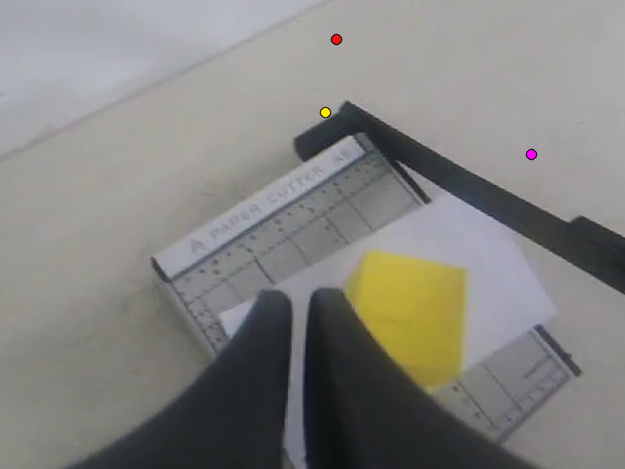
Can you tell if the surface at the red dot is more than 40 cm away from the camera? Yes.
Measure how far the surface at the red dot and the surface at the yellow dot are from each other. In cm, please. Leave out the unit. 7.4
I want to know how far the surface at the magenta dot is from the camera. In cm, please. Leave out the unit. 51.1
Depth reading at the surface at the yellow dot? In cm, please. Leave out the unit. 50.4
